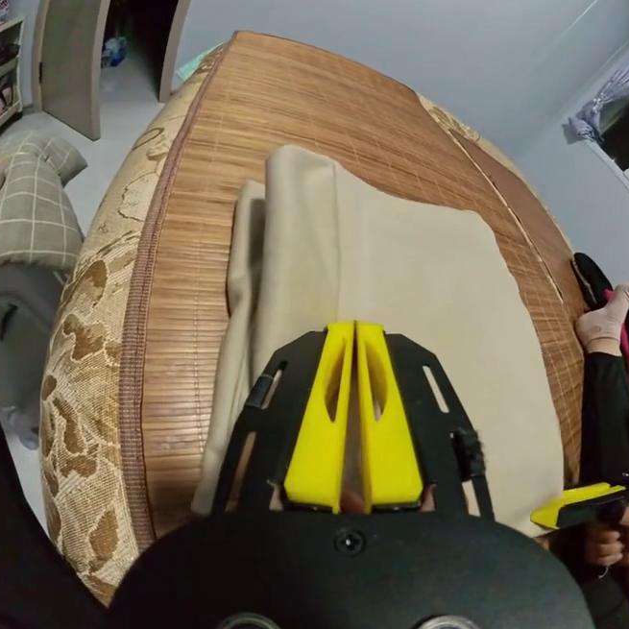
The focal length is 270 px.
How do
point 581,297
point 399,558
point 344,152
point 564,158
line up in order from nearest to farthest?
1. point 399,558
2. point 344,152
3. point 581,297
4. point 564,158

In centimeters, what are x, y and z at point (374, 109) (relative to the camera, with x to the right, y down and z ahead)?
(13.6, -53.2, 58.3)

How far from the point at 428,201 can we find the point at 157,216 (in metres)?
0.402

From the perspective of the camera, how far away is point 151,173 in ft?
0.763

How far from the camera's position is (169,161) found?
9.64 inches

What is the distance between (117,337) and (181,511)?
0.379 ft

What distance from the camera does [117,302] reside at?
169 mm

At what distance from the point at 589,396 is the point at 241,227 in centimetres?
65.4

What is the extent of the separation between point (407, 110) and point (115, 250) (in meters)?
0.955

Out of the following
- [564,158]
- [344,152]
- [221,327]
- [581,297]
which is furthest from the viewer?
[564,158]

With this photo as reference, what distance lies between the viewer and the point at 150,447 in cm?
13.3

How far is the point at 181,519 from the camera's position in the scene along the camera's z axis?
0.118 m

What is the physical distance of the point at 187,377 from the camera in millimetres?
162

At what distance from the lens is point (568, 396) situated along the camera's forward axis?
332mm

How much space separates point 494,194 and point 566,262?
1.528ft

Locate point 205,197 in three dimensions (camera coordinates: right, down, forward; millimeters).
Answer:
(-105, -111, 238)

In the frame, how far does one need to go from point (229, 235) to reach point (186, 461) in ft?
0.575

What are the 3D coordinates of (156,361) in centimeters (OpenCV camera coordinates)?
(-10.2, 2.8, 15.8)

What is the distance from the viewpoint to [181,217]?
0.217 metres

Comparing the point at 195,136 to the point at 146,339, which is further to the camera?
the point at 195,136

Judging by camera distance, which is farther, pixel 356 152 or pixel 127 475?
pixel 356 152

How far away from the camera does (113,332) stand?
15.8cm

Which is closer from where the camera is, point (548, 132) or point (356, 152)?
point (356, 152)
